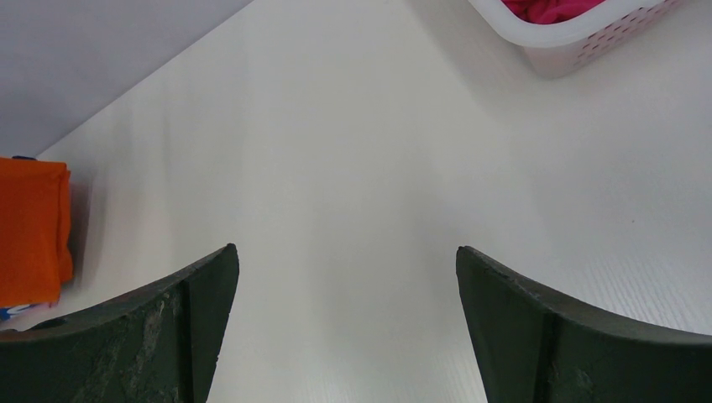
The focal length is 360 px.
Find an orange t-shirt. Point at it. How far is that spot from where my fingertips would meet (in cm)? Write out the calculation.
Where the fingertips would meet: at (346, 254), depth ≈ 14.9 cm
Orange t-shirt: at (35, 259), depth ≈ 50.1 cm
Forward = object depth - fingertip depth = 50.1 - 14.9 = 35.2 cm
Right of the fingertips ≈ -44.4 cm
Down from the fingertips ≈ 5.8 cm
Total distance = √(forward² + right² + down²) = √(35.2² + (-44.4)² + 5.8²) = 57.0 cm
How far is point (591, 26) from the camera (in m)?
0.20
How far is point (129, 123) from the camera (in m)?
0.57
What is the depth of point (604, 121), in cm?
27.3
